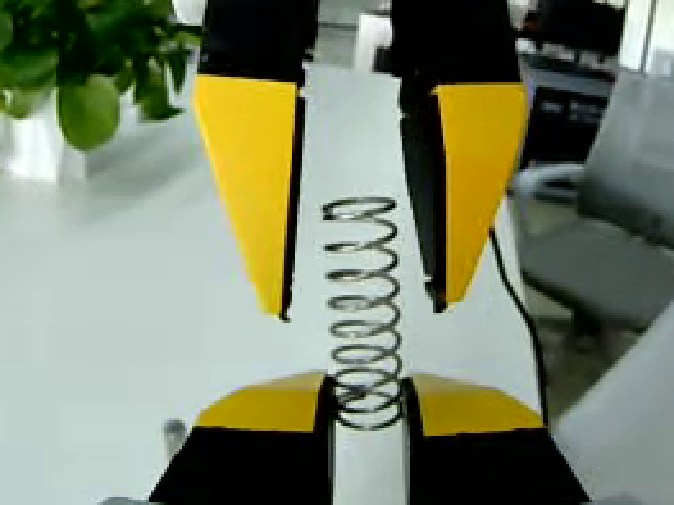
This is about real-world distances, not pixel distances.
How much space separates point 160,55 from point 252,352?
412 millimetres

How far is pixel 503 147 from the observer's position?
10.4cm

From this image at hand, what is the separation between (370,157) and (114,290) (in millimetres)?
523

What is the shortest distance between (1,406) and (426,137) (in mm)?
331

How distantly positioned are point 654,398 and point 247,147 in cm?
28.9

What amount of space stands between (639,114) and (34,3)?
1.556 meters

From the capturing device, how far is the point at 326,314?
0.461 metres

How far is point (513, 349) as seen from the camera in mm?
443

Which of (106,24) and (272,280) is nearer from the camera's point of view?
(272,280)

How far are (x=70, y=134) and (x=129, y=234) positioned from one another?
132 millimetres

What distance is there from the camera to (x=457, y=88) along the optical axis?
102mm

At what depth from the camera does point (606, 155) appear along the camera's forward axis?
1452 millimetres

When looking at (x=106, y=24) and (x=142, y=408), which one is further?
(x=106, y=24)

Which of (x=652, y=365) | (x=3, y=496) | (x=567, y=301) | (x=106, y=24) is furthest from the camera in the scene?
(x=567, y=301)

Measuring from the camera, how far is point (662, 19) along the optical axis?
3.919 m

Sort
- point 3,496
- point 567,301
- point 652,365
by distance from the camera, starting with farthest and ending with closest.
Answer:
point 567,301, point 652,365, point 3,496

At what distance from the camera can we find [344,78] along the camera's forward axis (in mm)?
1481

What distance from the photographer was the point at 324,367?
399 millimetres

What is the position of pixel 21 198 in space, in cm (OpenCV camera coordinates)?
(-36.4, -4.6, 55.2)

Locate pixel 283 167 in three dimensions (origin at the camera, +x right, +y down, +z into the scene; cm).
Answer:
(-1.0, -1.5, 9.8)

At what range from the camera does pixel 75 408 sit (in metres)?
0.315

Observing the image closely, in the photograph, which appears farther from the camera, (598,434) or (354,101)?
(354,101)

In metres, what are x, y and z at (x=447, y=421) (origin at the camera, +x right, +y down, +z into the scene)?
(0.020, 0.032, 0.096)
